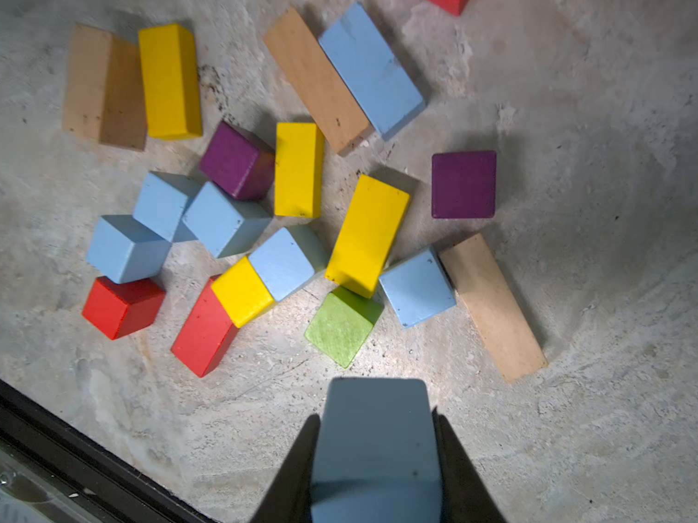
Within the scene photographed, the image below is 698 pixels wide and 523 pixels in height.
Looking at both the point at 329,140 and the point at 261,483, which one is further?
the point at 261,483

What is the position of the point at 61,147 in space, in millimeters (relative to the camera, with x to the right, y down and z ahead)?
(-211, -79, 245)

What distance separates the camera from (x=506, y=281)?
0.16 meters

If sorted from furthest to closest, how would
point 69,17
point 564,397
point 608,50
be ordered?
point 69,17, point 564,397, point 608,50

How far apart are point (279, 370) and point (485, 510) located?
17.6 cm

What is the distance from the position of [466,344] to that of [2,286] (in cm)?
37.0

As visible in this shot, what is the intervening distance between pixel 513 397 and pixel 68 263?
0.33 m

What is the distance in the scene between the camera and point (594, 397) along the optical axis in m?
0.17

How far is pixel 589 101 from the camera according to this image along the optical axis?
14.8 cm

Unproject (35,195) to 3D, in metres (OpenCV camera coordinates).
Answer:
(-0.240, -0.048, 0.258)

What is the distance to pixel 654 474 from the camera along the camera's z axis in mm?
163

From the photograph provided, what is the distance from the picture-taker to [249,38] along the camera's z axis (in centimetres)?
19.4

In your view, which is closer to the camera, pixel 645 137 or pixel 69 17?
pixel 645 137

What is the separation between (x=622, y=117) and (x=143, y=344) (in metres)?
0.33

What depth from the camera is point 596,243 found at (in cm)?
15.6

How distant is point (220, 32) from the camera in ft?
0.65

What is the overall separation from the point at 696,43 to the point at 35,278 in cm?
44.9

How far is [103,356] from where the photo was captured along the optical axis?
0.855ft

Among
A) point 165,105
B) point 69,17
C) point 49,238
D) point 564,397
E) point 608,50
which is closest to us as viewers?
point 608,50

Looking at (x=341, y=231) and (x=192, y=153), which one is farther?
(x=192, y=153)

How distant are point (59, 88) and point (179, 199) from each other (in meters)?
0.15

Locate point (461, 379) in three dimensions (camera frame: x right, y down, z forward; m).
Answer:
(0.069, 0.066, 0.185)

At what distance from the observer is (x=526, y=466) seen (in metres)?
0.18
